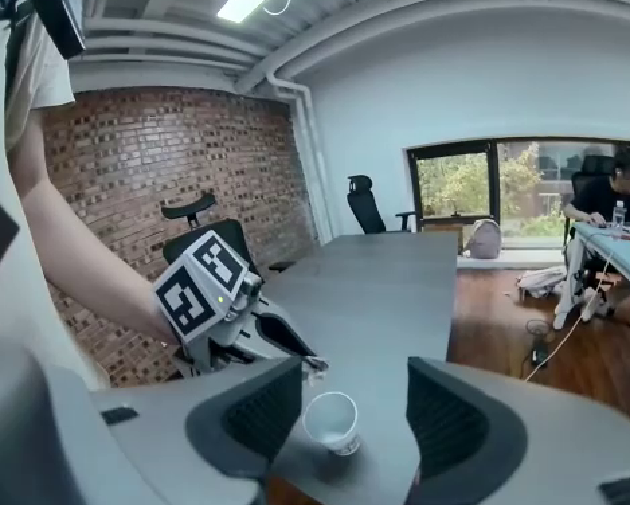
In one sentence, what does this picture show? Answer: A wide-angle view from a gripper shows a small cup on a grey table in an office-like room, with a person's arm wearing a marker-covered device beside it.
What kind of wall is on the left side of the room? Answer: The wall on the left is made of exposed brick.
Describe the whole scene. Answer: A gripper's dark jaws reach toward a small cup on a long grey table, while a person's arm wearing a device with black-and-white square markers extends in from the left. Behind the table are black office chairs, a brick wall, and a pale wall with a window looking out on greenery. On the right, another person sits at a separate table above a wooden floor.
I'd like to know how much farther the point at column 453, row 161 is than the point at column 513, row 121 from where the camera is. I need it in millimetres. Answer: ~591 mm
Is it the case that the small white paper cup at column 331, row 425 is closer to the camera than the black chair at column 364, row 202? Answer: Yep
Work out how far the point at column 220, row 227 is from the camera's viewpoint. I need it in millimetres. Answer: ~1278 mm
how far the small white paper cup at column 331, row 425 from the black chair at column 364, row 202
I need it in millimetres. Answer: ~1682 mm
